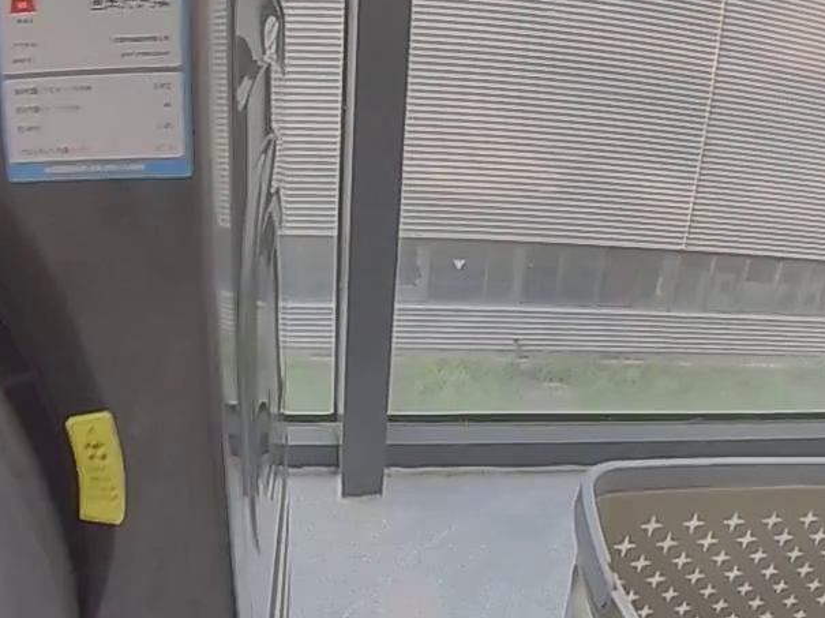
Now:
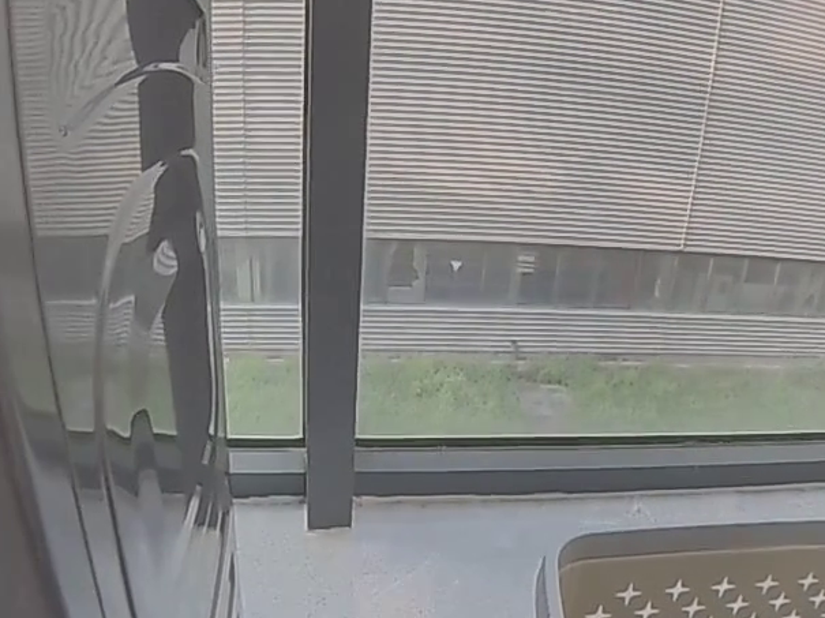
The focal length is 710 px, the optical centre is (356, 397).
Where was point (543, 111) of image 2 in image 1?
[561, 107]
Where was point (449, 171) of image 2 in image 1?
[456, 171]
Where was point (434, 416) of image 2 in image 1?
[447, 404]
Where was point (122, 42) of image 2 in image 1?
[258, 37]
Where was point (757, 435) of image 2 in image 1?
[759, 414]
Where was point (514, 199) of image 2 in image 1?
[534, 189]
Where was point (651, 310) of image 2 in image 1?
[659, 293]
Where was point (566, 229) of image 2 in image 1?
[582, 217]
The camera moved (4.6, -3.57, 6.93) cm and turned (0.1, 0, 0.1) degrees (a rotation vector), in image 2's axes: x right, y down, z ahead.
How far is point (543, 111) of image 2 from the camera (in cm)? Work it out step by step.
Same point in image 1: (561, 107)
Lens distortion: too large to triangulate
Depth by eye ≈ 90.7 cm
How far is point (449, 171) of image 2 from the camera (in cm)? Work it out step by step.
Same point in image 1: (456, 171)
Lens distortion: too large to triangulate
Depth by eye ≈ 93.9 cm
